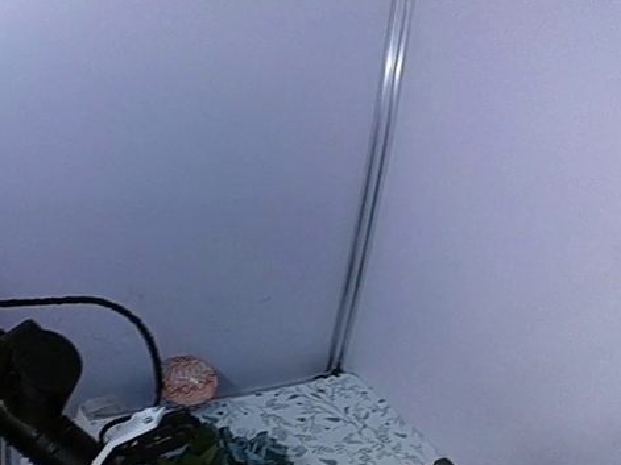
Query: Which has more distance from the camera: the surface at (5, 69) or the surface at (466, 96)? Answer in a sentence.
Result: The surface at (466, 96) is farther.
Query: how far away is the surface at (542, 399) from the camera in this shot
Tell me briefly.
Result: 57.8 centimeters or so.
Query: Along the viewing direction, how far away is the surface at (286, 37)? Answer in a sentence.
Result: That's 71.3 centimeters.
